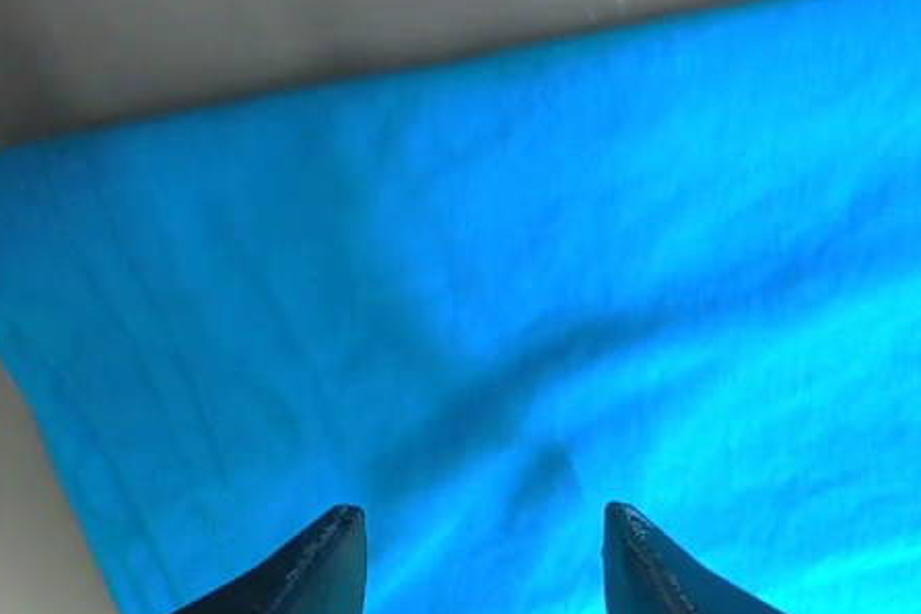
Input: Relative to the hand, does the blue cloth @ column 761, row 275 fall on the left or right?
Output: The blue cloth @ column 761, row 275? right.
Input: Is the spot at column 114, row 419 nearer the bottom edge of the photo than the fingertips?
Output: No.
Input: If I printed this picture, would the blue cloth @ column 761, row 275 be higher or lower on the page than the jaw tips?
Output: In the picture, the blue cloth @ column 761, row 275 appears higher than the jaw tips.
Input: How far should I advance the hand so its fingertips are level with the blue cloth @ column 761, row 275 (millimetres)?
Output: That'd be 36 millimetres.
